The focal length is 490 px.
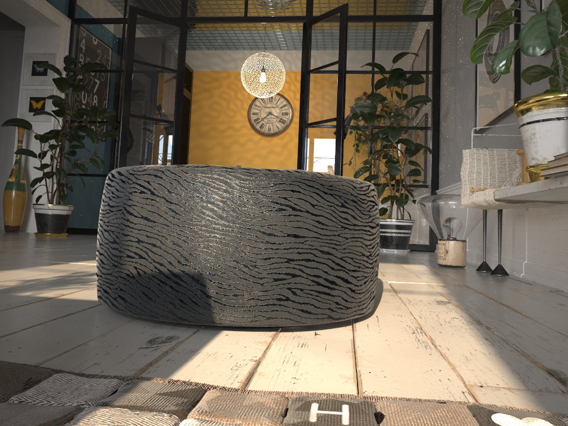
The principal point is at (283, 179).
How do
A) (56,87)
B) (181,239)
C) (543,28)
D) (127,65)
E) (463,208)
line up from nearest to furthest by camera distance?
(181,239) < (543,28) < (463,208) < (127,65) < (56,87)

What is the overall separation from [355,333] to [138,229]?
19.8 inches

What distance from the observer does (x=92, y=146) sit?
531 cm

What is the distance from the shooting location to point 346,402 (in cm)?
57

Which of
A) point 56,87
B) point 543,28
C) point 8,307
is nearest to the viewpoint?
point 8,307

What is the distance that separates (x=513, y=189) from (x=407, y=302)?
2.01 feet

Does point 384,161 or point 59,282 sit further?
point 384,161

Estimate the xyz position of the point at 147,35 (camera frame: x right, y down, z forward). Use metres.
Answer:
(-1.39, -1.47, 5.01)

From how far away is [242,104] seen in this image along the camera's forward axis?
311 inches

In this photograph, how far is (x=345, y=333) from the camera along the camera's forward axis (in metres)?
1.05

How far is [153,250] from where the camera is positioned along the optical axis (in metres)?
1.00

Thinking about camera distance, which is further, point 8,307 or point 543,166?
point 543,166

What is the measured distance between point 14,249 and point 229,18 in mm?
3343

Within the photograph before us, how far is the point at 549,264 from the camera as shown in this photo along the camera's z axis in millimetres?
2157

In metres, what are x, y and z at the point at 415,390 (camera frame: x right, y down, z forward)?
(0.18, 0.30, 0.69)

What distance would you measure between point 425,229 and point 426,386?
4265 millimetres

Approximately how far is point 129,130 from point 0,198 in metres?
2.02

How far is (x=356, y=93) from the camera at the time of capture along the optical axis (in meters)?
5.01

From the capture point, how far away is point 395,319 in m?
1.21

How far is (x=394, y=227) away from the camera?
4.30m

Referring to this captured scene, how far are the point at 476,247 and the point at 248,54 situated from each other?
18.3ft

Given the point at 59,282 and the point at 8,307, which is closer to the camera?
the point at 8,307

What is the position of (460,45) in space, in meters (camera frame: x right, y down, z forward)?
(1.46, -1.11, 4.08)
